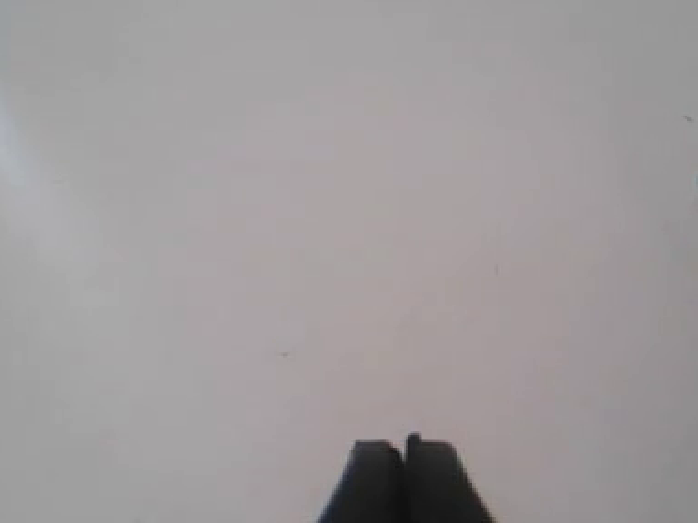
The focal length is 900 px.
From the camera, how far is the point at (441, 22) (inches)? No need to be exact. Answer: 21 inches
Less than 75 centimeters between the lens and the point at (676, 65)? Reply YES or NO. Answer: YES
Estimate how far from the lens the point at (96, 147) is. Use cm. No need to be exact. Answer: 50 centimeters
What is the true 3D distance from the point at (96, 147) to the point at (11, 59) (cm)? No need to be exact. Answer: 17 centimeters
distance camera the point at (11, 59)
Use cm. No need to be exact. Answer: 62 centimeters
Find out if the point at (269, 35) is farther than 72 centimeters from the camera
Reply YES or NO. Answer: NO
